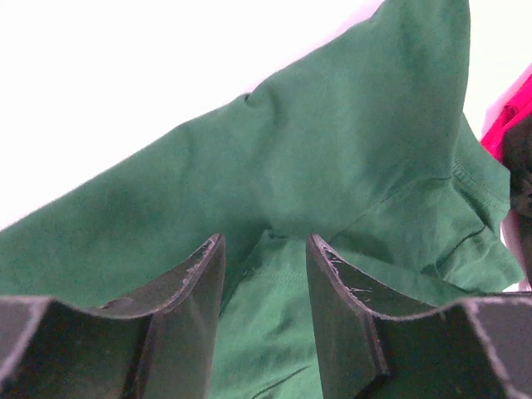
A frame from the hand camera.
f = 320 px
- Should you shift left or right to be lined up with the pink cloth near <518, 108>?
- The pink cloth near <518, 108>? right.
- right shift needed to reach the green cloth near <353, 150>?
- yep
- How far does the TCP still need to travel forward to reach the level of the pink cloth near <518, 108> in inches?
- 5.4 inches or so.
- How far in the gripper's pointing direction does the green cloth near <353, 150> lie beyond the fingertips in inches?
- 2.3 inches more.
